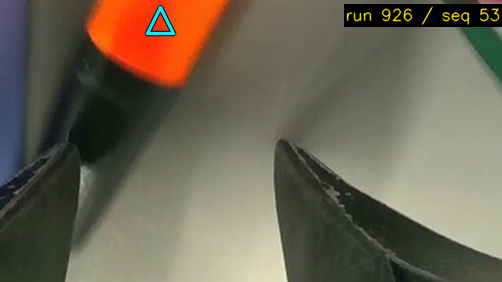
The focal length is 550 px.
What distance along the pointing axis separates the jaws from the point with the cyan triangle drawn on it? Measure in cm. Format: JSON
{"value_cm": 1.2}
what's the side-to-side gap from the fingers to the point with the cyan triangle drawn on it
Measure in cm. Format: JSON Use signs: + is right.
{"right_cm": -0.3}
